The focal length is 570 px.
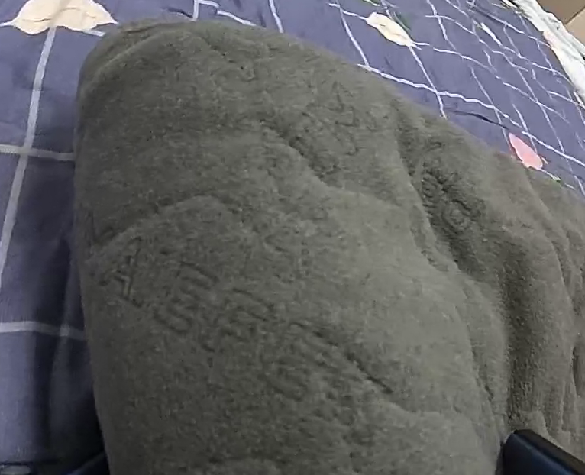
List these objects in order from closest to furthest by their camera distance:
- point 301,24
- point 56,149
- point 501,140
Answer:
point 56,149 < point 301,24 < point 501,140

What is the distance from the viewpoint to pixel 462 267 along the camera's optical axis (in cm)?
13.8

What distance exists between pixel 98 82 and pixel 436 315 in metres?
0.096

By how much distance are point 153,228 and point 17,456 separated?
0.229 feet

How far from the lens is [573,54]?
1.131 meters

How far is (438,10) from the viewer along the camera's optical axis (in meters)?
0.547

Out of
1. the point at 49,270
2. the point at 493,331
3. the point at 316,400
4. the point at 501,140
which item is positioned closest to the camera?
the point at 316,400

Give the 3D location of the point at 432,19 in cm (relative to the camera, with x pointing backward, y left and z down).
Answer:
(-51.7, -13.4, -21.7)

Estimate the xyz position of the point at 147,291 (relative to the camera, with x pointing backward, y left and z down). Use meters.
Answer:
(-0.100, 0.026, 0.009)

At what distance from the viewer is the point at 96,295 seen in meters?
0.107

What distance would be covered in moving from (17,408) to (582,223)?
0.184 m

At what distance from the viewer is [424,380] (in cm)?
9.6

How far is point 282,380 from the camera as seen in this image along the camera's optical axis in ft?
0.293

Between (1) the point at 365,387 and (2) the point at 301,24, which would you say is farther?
(2) the point at 301,24

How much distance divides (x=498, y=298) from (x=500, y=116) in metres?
0.353

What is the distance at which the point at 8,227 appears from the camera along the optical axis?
157mm

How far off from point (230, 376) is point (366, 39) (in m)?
0.361

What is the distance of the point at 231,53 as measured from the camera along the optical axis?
0.406 ft

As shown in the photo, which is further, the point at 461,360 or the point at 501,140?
the point at 501,140

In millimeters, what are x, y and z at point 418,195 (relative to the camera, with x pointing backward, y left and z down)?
(-136, -31, -10)

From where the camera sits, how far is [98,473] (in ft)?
0.341

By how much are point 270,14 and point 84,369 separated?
0.268 meters

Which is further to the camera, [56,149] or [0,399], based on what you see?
[56,149]
